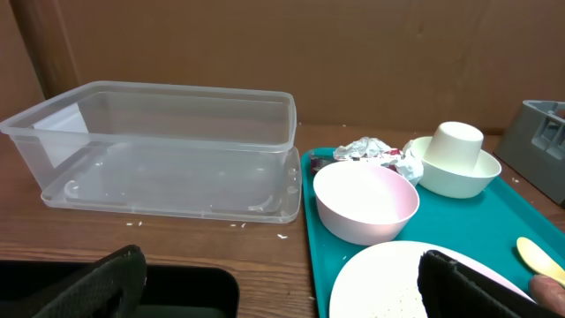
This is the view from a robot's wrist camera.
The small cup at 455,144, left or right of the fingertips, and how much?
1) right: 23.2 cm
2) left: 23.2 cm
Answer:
1
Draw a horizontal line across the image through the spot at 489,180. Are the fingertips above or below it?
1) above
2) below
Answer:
2
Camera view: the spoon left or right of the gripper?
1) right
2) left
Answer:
1
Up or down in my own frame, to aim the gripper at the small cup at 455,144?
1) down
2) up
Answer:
1
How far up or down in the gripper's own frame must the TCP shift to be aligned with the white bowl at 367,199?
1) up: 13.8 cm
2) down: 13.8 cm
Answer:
2
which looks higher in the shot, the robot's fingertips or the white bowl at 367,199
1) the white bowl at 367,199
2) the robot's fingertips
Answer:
1
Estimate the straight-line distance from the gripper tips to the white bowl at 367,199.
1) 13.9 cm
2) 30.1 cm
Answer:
2
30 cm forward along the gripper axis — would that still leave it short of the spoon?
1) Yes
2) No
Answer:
2
